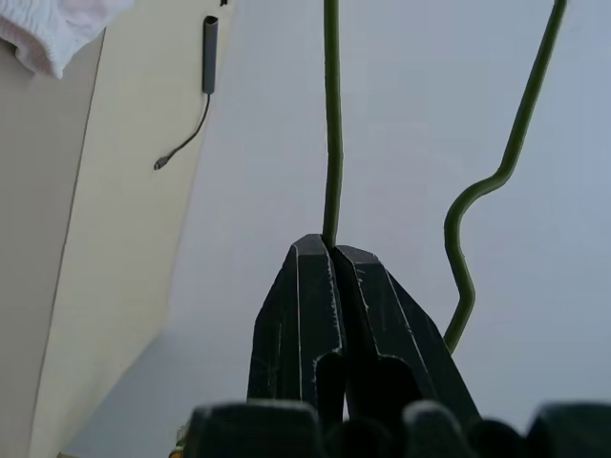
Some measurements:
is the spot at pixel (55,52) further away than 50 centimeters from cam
no
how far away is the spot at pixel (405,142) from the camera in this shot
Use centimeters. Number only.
60.5
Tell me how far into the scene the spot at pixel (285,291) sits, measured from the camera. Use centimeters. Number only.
6.9
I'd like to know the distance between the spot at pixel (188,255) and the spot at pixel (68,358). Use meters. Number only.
0.286
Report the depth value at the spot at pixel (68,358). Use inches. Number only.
15.2
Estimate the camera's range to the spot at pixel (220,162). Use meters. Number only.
0.634
